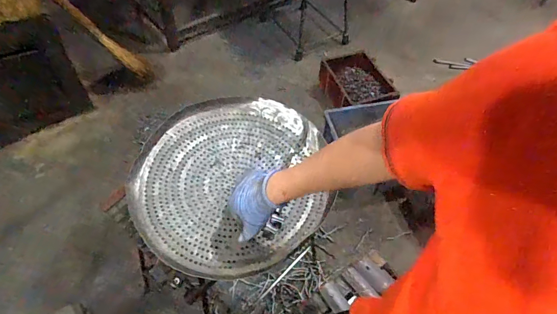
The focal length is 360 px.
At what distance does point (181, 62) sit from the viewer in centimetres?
188.9

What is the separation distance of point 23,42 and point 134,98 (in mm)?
504

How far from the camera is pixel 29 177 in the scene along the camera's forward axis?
1.530 metres

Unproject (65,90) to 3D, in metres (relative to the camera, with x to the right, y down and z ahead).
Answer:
(-0.987, -0.310, 1.673)

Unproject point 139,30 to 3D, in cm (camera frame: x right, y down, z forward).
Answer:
(-86.3, -78.4, 224.2)

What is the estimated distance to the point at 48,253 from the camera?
1452mm

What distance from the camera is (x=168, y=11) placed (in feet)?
7.093

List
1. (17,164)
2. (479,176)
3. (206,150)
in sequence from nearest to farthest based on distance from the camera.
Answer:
(479,176), (206,150), (17,164)

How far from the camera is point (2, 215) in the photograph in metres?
1.433

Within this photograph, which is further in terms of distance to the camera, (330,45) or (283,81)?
(330,45)

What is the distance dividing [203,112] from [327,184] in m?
0.407

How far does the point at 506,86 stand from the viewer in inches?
10.37

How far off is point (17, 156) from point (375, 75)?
5.284ft

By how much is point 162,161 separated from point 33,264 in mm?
1054

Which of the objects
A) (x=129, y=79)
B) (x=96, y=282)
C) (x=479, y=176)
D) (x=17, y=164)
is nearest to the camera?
(x=479, y=176)

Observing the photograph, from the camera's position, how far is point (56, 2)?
1.425 metres

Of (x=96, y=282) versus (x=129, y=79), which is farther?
(x=129, y=79)

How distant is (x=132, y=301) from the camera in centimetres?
122.8

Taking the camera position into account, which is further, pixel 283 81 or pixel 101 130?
pixel 283 81

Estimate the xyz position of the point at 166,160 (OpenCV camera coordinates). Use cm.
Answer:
(-22.7, 0.6, 73.5)

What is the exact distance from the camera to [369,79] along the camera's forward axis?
66.70 inches

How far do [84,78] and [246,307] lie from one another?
50.92 inches

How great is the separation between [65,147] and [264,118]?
1212mm
